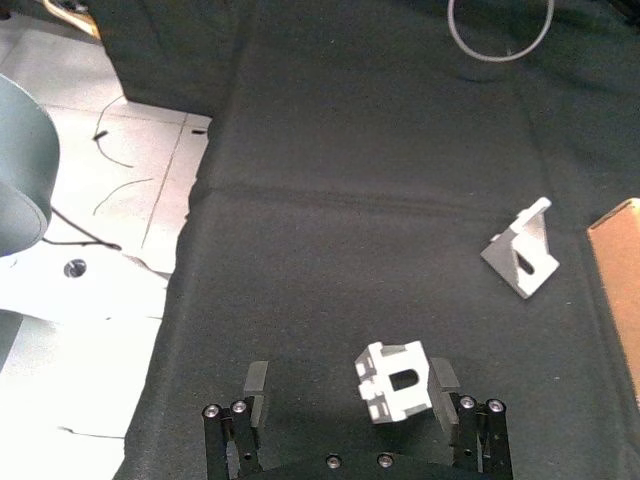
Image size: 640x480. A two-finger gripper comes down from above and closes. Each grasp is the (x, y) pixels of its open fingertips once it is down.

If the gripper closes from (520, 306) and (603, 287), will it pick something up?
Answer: No

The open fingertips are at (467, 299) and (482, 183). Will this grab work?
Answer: No

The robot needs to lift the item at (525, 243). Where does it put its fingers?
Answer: [[479, 282], [544, 216]]

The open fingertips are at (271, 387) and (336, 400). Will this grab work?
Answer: No

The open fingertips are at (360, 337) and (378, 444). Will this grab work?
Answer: Yes

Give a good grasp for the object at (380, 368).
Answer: [[342, 397], [394, 379]]

